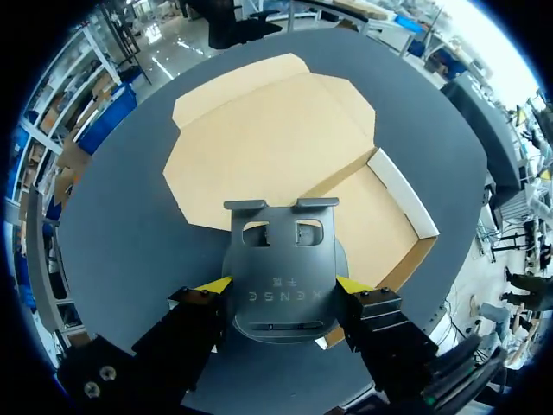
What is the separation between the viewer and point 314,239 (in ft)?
0.367

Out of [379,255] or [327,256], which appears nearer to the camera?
[327,256]

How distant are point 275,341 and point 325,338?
0.100 m

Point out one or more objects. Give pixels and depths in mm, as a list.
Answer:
- open box (276, 147): 182 mm

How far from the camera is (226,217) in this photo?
17.0 cm

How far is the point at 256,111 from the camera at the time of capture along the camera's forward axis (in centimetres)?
18.2

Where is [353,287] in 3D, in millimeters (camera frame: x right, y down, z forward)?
(39, 41, 91)

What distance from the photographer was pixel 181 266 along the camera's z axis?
7.88 inches

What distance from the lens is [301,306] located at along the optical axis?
0.319 ft

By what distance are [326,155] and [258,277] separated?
0.148m

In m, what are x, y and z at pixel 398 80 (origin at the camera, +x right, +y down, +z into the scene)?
(0.291, -0.340, 0.300)

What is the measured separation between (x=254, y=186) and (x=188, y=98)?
135 mm

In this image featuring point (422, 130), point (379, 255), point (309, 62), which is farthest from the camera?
point (309, 62)

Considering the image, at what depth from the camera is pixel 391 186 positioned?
0.710ft

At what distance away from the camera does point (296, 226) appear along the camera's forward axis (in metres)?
0.108

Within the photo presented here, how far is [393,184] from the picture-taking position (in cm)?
21.2

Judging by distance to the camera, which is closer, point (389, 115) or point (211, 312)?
point (211, 312)

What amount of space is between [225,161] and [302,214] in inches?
4.33
